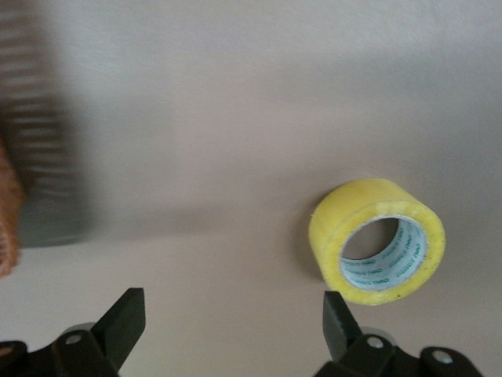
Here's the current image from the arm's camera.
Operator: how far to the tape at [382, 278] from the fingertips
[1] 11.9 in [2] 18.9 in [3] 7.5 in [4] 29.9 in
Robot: 3
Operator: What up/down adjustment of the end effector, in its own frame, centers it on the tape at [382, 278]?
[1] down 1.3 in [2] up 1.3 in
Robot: 1
